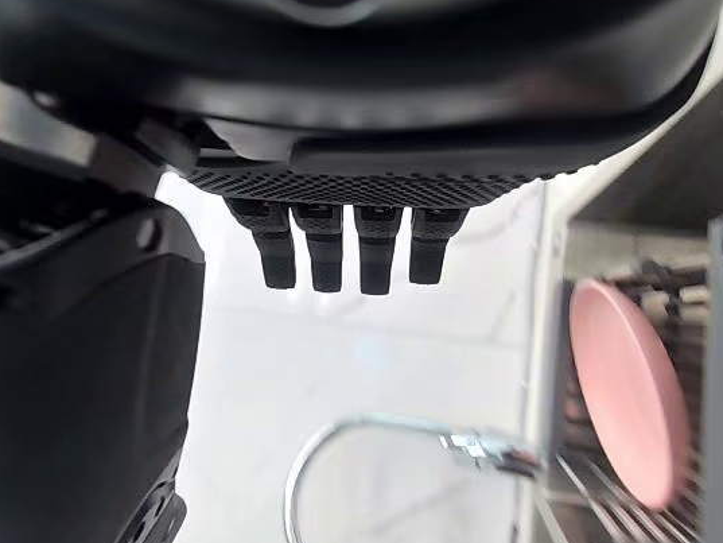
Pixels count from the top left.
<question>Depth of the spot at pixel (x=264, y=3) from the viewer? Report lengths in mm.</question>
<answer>about 43mm</answer>
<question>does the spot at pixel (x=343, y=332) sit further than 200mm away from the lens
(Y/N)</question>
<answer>Y</answer>
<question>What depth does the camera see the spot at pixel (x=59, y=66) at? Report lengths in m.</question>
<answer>about 0.047m</answer>
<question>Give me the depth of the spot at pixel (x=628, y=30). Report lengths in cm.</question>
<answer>about 4.6cm</answer>
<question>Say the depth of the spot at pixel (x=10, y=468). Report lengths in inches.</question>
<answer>about 2.0in</answer>
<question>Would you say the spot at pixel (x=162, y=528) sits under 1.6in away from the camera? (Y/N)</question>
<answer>N</answer>
